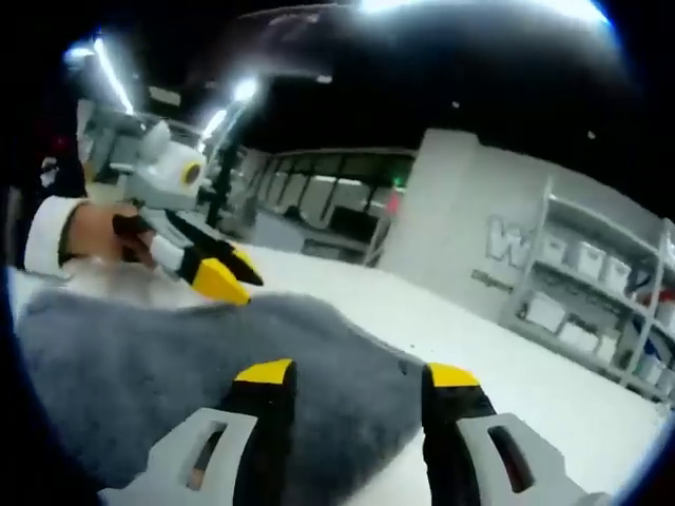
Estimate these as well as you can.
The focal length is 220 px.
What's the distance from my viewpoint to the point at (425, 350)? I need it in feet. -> From the lens, the point at (425, 350) is about 1.0 ft away.
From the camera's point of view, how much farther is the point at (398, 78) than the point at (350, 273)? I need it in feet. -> How much farther the point at (398, 78) is than the point at (350, 273) from the camera: 4.0 ft.
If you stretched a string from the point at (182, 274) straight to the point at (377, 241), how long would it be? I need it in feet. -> Measured in 3D, the distance from the point at (182, 274) to the point at (377, 241) is 8.4 ft.
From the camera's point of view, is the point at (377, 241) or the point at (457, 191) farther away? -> Between the point at (457, 191) and the point at (377, 241), the object deeper in the scene is the point at (377, 241).
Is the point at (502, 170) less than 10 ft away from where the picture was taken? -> yes
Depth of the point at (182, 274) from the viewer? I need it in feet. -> Along the camera's viewing axis, the point at (182, 274) is 0.5 ft out.
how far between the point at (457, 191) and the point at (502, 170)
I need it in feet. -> The estimated distance from the point at (502, 170) to the point at (457, 191) is 2.2 ft.
